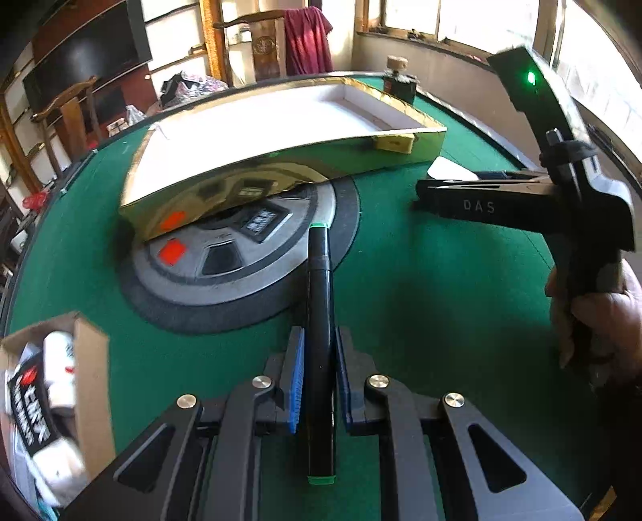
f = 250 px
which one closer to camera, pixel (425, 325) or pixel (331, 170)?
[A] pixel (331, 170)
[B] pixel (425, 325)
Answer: B
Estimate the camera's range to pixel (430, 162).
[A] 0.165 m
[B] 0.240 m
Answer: B
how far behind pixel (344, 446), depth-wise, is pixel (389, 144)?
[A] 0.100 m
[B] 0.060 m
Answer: A
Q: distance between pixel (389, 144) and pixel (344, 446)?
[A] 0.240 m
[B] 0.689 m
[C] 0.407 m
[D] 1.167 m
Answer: A
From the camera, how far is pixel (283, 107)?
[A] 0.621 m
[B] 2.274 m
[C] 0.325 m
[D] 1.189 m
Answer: C
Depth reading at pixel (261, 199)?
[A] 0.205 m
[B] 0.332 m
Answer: A
